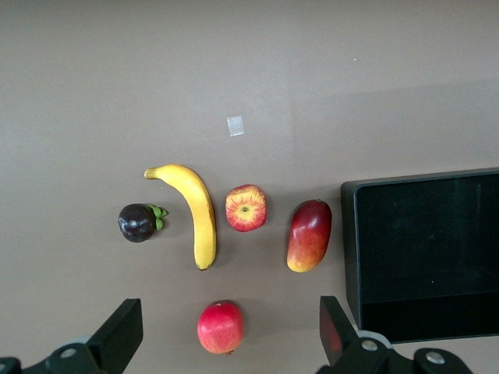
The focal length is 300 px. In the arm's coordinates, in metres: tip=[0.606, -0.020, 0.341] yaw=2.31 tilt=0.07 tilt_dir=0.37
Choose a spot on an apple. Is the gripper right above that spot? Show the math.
Apple: pixel (246, 208)
Going straight down, the gripper lands at: (249, 203)
Error right in the picture ~ -0.005 m
Error up in the picture ~ -0.008 m
Picture right, in the arm's axes = (cos(yaw), sin(yaw)) = (cos(2.31), sin(2.31)) = (-0.674, 0.739)
Picture up, in the arm's axes = (-sin(yaw), cos(yaw)) = (-0.739, -0.674)
Move = error right * picture right + error up * picture up = -0.005 * (-0.674, 0.739) + (-0.008) * (-0.739, -0.674) = (0.009, 0.002) m
New position = tip + move = (0.606, -0.020) + (0.009, 0.002) = (0.615, -0.018) m
Length of the move = sqrt(0.009**2 + 0.002**2) = 0.009 m
Lined up (within 0.02 m)? 0.009 < 0.02, so yes
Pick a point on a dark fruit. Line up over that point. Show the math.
Dark fruit: pixel (137, 223)
Going straight down, the gripper lands at: (249, 203)
Error right in the picture ~ -0.173 m
Error up in the picture ~ -0.030 m
Picture right, in the arm's axes = (cos(yaw), sin(yaw)) = (cos(2.31), sin(2.31)) = (-0.674, 0.739)
Picture up, in the arm's axes = (-sin(yaw), cos(yaw)) = (-0.739, -0.674)
Move = error right * picture right + error up * picture up = -0.173 * (-0.674, 0.739) + (-0.030) * (-0.739, -0.674) = (0.139, -0.108) m
New position = tip + move = (0.606, -0.020) + (0.139, -0.108) = (0.745, -0.128) m
Length of the move = sqrt(0.139**2 + (-0.108)**2) = 0.176 m
Lined up before the move (within 0.02 m)? 0.176 >= 0.02, so no
